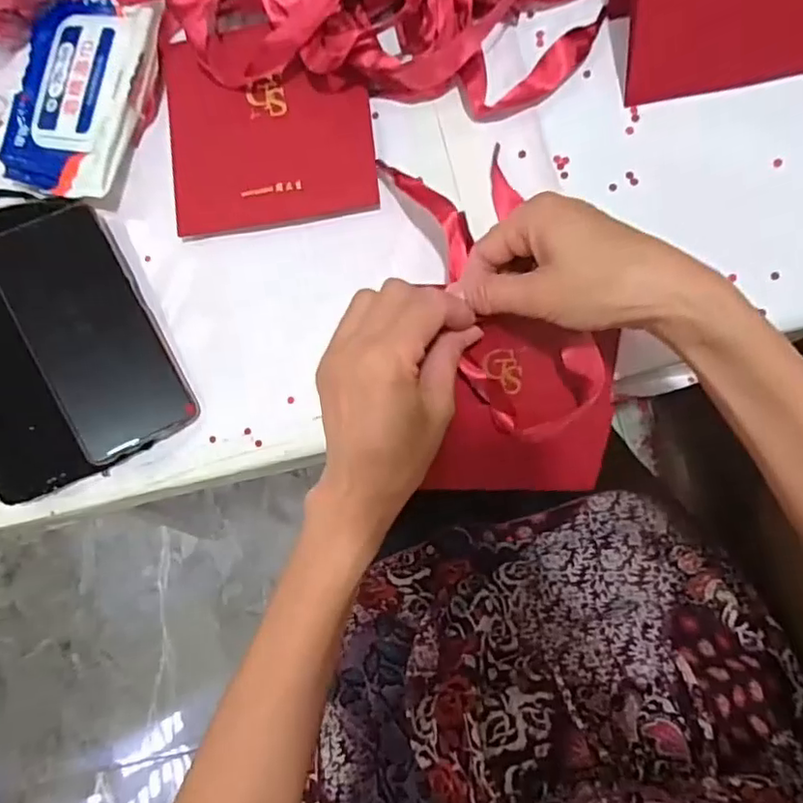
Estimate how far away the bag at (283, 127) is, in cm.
41.6
